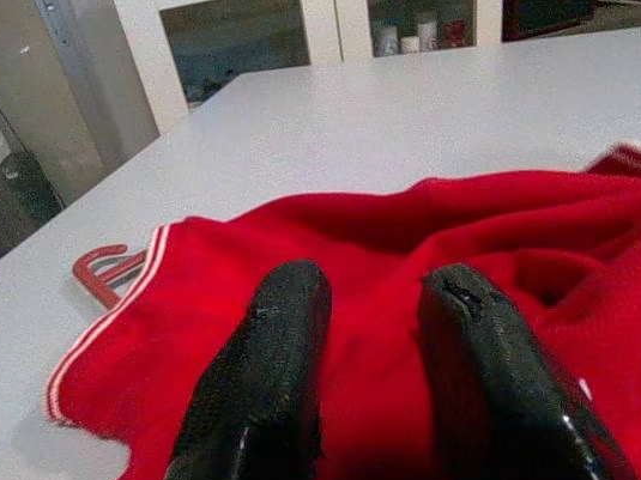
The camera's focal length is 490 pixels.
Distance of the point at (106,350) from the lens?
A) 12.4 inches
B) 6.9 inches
B) 6.9 inches
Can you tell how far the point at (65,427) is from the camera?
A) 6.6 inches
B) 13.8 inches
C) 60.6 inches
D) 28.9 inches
A) 6.6 inches
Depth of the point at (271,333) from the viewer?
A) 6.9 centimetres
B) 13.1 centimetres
A) 6.9 centimetres
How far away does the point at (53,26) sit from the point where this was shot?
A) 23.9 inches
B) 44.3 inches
B) 44.3 inches
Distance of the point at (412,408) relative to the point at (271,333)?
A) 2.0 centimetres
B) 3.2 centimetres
B) 3.2 centimetres
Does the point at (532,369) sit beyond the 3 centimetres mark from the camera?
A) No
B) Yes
B) Yes
